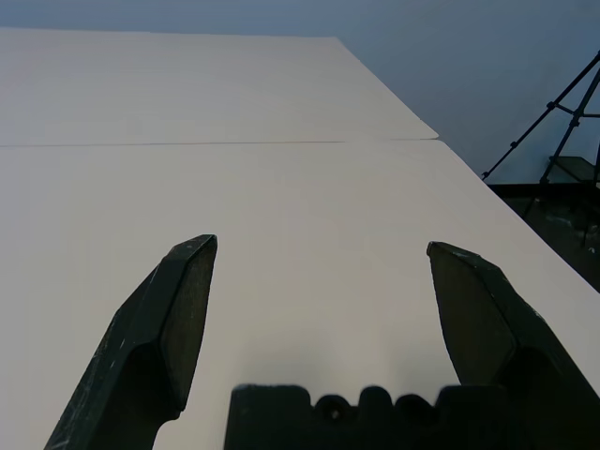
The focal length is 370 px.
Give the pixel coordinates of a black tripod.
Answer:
(577, 113)

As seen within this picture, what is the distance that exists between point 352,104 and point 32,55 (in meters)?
0.524

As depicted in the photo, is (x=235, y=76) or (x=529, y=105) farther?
(x=529, y=105)

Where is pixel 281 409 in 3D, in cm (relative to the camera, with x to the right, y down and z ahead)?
(-0.2, 3.1, 6.1)

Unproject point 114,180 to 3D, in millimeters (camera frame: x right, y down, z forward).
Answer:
(-162, -40, 330)

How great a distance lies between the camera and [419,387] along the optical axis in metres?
0.185

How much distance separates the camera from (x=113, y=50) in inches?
24.93

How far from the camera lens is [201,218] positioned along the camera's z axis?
0.289m

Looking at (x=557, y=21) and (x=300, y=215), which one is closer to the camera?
(x=300, y=215)

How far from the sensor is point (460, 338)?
0.098 m

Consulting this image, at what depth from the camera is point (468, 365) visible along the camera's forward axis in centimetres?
9.3

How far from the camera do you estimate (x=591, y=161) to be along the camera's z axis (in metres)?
1.476

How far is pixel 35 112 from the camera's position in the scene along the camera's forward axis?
42.9 cm

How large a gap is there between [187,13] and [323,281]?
0.786 meters

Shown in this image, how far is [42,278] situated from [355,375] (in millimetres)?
205

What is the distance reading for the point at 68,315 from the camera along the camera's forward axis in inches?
8.44

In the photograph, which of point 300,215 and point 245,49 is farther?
point 245,49

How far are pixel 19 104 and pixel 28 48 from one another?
0.848 feet
